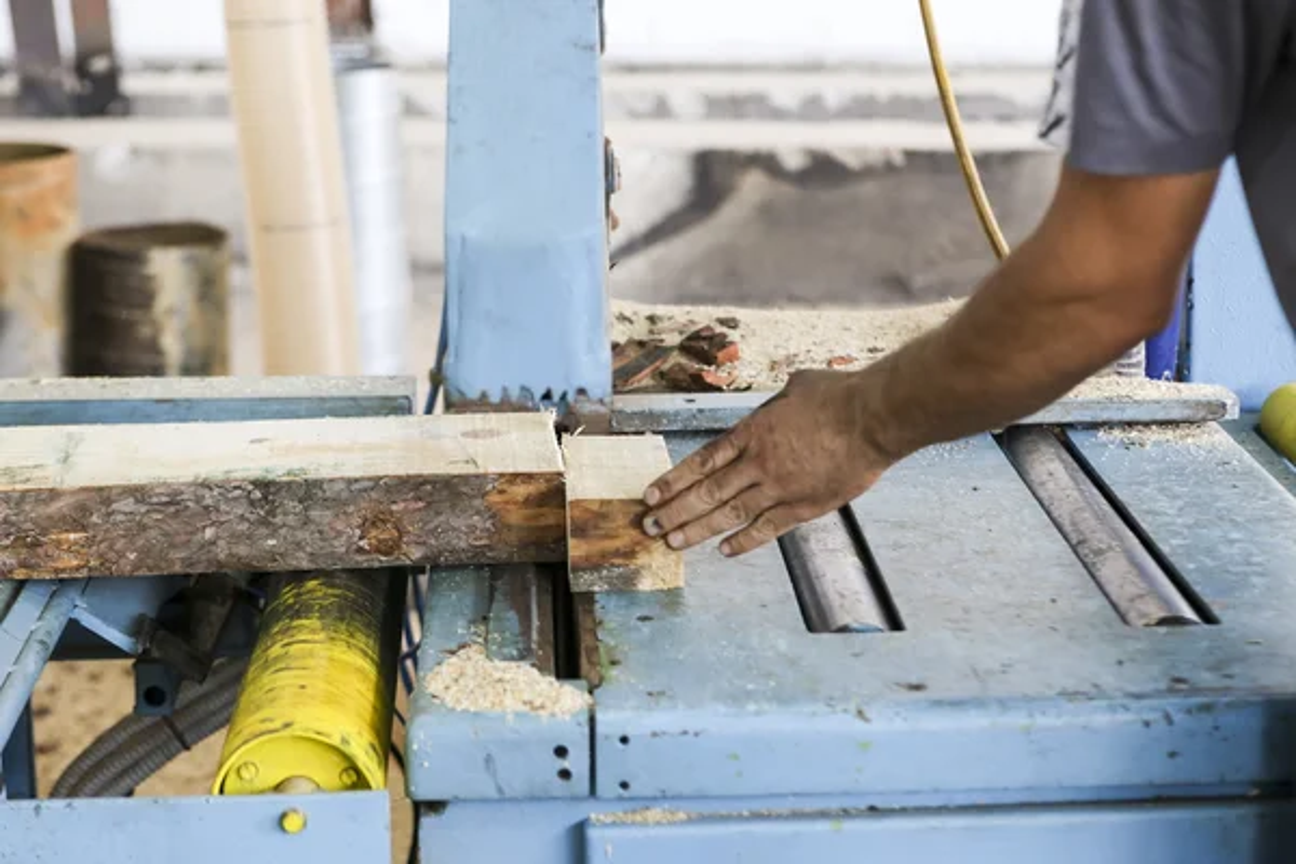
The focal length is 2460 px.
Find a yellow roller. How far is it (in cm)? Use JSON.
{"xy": [316, 690], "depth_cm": 232.0}
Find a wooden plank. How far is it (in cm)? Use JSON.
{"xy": [616, 517], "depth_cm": 241.5}
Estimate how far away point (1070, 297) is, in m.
2.111
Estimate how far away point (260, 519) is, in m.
2.452
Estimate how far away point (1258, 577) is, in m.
2.460
